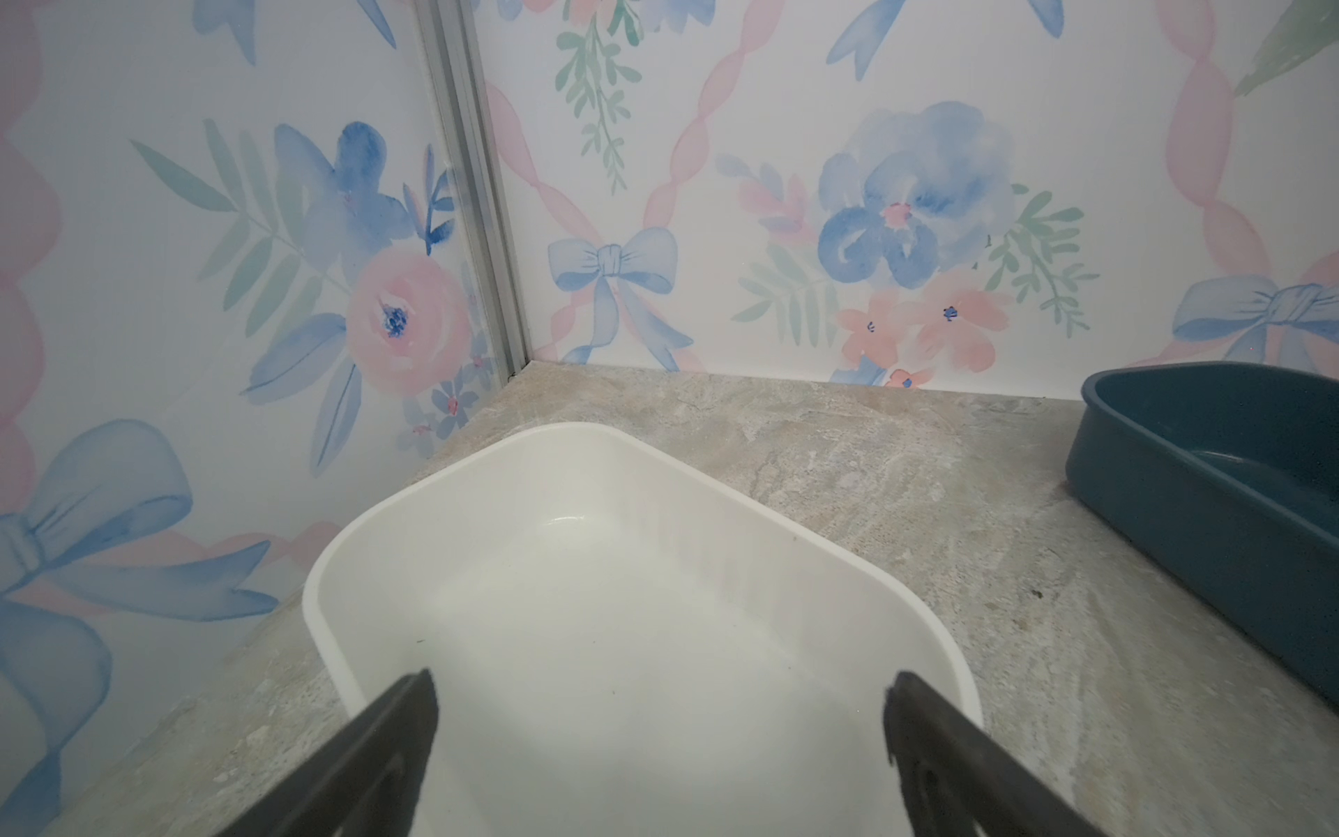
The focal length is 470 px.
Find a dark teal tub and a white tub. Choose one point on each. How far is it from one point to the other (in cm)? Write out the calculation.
Dark teal tub: at (1197, 469), depth ≈ 22.2 cm
White tub: at (662, 649), depth ≈ 23.7 cm
Offset across the image ≈ 26.7 cm
Depth offset = 23.7 - 22.2 = 1.5 cm
Total distance = sqrt(offset across the image^2 + depth offset^2) = sqrt(26.7^2 + 1.5^2) = 26.7 cm
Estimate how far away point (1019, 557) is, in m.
0.27
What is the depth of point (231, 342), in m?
0.28
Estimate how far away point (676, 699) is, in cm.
21.6
